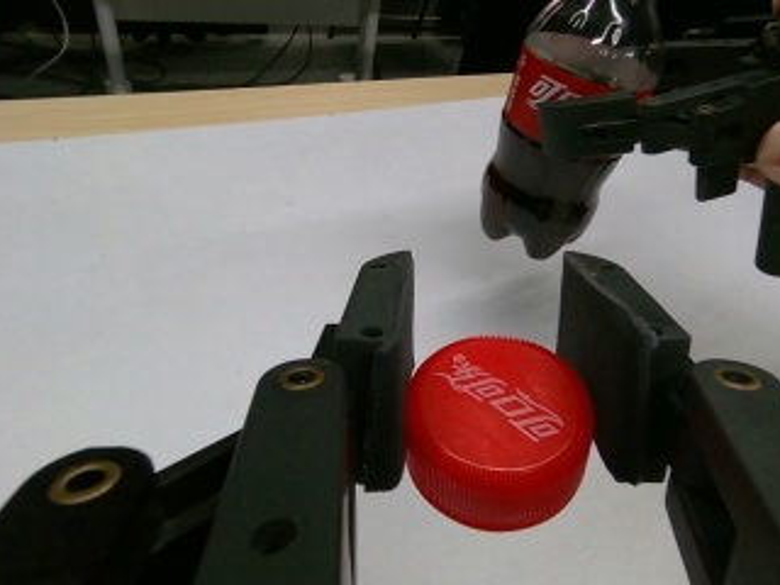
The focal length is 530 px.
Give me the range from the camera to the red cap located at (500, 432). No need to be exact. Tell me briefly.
Close to 8 cm.

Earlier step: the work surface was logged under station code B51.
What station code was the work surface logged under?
The work surface was logged under station code B51.

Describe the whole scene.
A dark gripper in the foreground has a red bottle cap between its jaws, above a white surface with a wooden edge. Behind it, a second dark gripper is at a bottle of dark liquid with a red label. The background is dim, with cables and pale metal legs.

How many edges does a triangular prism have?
A triangular prism has nine edges.

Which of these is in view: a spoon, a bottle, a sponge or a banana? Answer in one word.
Bottle

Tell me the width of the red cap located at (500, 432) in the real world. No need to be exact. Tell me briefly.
Maybe 3 cm.

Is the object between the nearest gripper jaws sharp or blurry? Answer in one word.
Sharp

